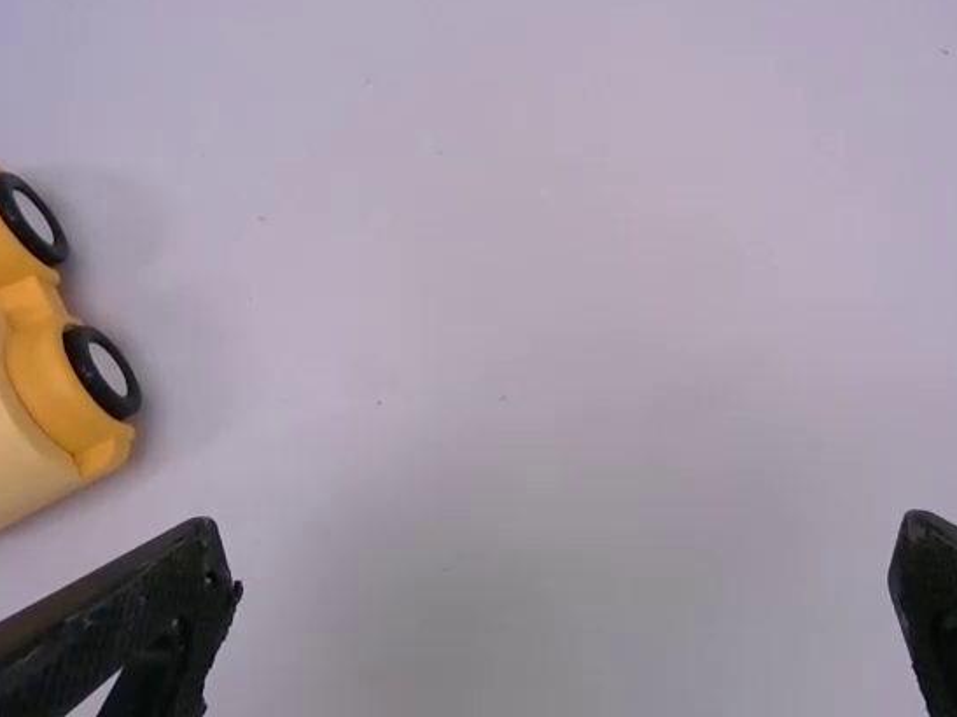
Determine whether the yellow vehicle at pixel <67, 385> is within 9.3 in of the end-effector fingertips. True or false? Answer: true
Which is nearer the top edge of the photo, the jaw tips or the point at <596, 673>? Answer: the jaw tips
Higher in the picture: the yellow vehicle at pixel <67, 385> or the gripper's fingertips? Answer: the yellow vehicle at pixel <67, 385>
